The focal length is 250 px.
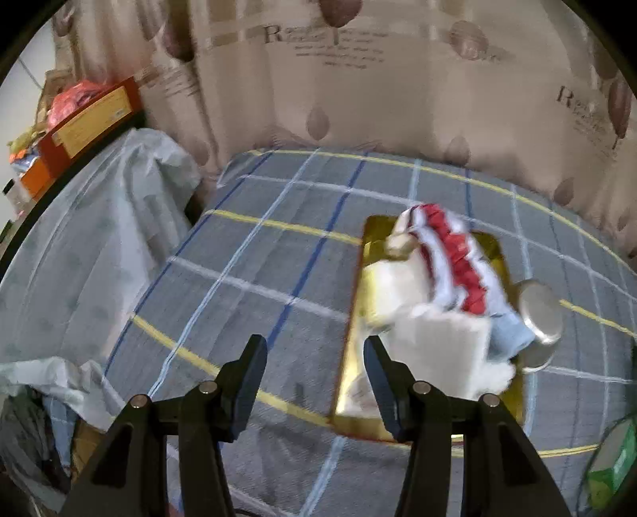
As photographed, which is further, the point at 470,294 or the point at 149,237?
the point at 149,237

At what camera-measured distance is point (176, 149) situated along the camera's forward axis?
0.601m

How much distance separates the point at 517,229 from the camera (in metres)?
0.308

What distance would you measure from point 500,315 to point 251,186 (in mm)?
432

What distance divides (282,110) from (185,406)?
1.829 feet

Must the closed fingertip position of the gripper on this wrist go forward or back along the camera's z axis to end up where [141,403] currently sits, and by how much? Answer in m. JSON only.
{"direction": "back", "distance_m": 0.070}

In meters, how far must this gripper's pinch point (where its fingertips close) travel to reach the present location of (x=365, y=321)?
0.102

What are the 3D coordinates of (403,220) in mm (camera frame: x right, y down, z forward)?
(101, -62, 260)

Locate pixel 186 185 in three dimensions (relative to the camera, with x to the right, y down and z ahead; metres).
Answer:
(-0.443, -0.311, 0.729)

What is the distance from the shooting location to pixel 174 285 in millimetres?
308

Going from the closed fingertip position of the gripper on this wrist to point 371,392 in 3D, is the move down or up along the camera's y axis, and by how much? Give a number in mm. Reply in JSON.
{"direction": "down", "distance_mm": 70}

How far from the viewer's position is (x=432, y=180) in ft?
1.262

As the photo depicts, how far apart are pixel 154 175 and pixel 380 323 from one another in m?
0.753

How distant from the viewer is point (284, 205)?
1.253 feet

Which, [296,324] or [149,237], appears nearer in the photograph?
[296,324]

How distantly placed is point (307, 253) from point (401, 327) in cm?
17.9

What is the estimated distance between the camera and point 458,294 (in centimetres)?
16.3

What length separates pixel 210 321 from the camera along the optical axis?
0.271 metres

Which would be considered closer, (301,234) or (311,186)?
(301,234)

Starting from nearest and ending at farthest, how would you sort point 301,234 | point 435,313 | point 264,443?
1. point 435,313
2. point 264,443
3. point 301,234

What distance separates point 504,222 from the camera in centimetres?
31.8

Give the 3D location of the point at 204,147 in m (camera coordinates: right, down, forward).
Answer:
(-0.249, -0.287, 0.461)

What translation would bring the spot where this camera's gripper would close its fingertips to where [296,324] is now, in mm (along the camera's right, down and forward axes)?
(-19, 20, 130)

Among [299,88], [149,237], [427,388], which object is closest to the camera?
[427,388]

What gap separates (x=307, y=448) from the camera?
0.601ft

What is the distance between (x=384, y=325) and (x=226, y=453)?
199mm

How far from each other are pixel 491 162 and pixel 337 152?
320 millimetres
